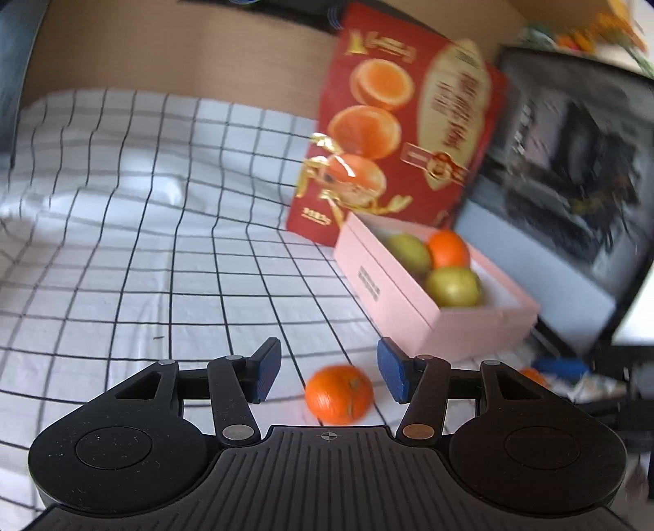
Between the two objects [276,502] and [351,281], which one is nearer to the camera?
[276,502]

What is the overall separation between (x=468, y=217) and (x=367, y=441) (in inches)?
19.30

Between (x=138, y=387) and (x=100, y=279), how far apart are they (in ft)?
0.728

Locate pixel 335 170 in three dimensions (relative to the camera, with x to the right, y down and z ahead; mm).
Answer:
(8, -130, 387)

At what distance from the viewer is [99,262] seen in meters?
0.245

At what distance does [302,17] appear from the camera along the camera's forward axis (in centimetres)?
31.8

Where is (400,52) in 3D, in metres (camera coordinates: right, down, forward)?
(0.093, -0.285, 0.322)

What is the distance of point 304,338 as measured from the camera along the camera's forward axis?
258 mm

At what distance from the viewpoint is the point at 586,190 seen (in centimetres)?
30.6

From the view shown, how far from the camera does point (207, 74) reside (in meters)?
0.326

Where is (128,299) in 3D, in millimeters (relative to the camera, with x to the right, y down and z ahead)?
(-172, 25, 223)

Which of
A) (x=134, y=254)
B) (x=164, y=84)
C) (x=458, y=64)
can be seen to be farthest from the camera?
(x=458, y=64)

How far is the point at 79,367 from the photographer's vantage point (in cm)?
15.0

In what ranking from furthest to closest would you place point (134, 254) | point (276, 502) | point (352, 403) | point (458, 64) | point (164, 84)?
point (458, 64), point (164, 84), point (134, 254), point (352, 403), point (276, 502)

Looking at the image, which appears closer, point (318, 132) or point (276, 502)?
point (276, 502)

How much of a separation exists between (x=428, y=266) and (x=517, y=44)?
0.419 m

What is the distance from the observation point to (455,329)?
9.78 inches

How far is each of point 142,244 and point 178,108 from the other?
192 mm

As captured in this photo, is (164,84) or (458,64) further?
(458,64)

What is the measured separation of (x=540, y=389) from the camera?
0.227 ft

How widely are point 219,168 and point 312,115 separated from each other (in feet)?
0.518

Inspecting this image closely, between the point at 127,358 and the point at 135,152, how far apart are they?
0.253 meters

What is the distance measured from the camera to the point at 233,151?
0.396 m
